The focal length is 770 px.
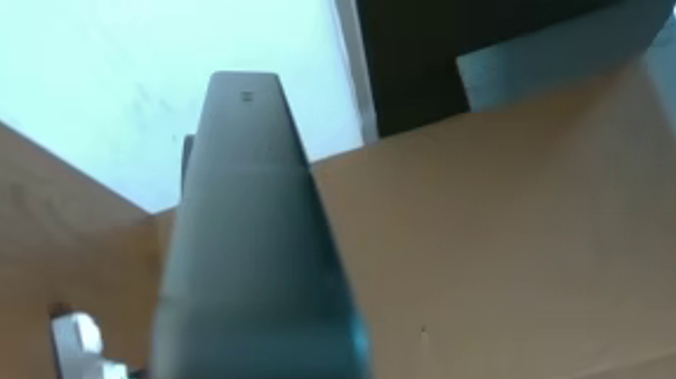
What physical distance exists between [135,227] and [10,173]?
1.226 ft

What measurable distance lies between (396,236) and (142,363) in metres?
0.412

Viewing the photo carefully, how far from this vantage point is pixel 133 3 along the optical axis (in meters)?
0.647

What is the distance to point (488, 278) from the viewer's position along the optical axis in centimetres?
110.6

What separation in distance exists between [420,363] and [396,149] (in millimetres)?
318

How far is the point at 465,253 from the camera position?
111.9cm

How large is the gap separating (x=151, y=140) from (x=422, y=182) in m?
0.414

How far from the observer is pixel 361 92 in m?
1.010

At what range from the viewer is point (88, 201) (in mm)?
959

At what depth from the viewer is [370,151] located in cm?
118.1

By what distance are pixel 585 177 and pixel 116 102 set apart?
0.655 metres

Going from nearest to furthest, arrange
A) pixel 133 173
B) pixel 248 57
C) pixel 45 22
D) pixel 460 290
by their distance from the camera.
pixel 45 22
pixel 248 57
pixel 133 173
pixel 460 290

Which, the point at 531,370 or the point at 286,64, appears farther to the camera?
the point at 531,370

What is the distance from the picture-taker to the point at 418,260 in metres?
1.127

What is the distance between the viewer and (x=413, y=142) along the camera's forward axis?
1.172 metres

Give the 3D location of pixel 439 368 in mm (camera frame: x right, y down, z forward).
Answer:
(141, 255, 1091)

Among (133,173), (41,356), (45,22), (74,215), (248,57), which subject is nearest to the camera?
(45,22)

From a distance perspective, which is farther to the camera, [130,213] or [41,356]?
[130,213]

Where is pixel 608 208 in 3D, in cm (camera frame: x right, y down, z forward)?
(36.4, 2.9, 110.0)

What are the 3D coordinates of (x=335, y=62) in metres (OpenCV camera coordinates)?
(-0.006, -0.142, 0.894)

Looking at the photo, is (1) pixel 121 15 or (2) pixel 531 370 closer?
(1) pixel 121 15

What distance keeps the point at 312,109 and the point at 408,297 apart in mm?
312

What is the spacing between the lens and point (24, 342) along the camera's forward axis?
67.1 cm
